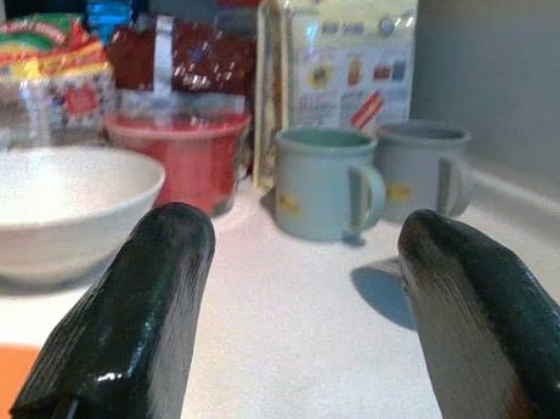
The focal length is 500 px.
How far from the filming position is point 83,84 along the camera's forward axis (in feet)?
1.491

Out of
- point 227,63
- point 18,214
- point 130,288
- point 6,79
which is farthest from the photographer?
point 227,63

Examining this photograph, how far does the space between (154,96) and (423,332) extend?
0.443 metres

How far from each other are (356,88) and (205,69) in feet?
0.497

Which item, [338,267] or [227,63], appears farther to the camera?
[227,63]

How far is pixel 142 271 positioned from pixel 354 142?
0.375 m

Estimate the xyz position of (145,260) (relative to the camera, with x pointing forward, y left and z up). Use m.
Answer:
(0.073, 0.020, -0.008)

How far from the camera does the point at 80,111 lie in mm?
459

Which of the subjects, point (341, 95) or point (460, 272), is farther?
point (341, 95)

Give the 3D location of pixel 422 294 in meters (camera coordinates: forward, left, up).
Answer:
(0.095, -0.027, -0.016)

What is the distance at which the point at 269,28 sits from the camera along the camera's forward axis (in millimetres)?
458

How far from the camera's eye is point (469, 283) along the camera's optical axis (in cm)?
7.3

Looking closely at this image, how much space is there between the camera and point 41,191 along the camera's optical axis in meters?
0.381

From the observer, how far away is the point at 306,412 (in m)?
0.236

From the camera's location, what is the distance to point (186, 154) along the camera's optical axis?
0.401m

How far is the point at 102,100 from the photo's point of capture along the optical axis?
468mm

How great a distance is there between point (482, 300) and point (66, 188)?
37.6 cm

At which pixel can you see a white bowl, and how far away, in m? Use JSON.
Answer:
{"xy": [33, 205], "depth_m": 0.373}
